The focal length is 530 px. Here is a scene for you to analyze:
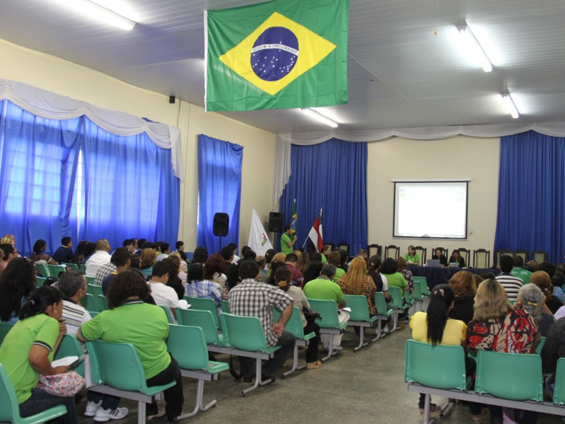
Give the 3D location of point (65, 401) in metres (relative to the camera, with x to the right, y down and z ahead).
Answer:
(-1.20, 1.05, 2.96)

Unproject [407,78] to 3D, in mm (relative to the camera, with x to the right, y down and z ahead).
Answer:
(2340, -2487, 9793)

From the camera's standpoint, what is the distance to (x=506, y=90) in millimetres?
10269

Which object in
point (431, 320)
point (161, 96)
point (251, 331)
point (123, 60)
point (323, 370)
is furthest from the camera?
point (161, 96)

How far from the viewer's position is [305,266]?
7361mm

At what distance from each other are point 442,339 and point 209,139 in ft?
33.0

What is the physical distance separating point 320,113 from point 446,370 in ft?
32.8

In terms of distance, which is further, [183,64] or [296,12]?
[183,64]

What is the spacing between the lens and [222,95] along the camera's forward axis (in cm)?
592

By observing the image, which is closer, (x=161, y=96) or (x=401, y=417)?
(x=401, y=417)

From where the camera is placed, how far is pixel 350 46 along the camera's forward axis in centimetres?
825

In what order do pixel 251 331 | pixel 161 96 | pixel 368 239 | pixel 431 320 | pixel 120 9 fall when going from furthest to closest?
pixel 368 239 > pixel 161 96 > pixel 120 9 > pixel 251 331 > pixel 431 320

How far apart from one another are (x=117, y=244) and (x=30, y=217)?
6.47 ft

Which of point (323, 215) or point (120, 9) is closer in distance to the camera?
point (120, 9)

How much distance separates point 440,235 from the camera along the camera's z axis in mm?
13991

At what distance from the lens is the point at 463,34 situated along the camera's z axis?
724 cm

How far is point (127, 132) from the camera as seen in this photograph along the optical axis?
10.7 metres

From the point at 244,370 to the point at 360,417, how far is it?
1.28 meters

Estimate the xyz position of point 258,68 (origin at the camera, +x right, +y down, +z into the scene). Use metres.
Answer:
(-0.26, -1.54, 5.68)

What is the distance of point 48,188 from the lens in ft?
30.2

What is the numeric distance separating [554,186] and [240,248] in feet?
26.9

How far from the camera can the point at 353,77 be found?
32.5 ft

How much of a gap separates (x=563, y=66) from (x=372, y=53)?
3.26 m
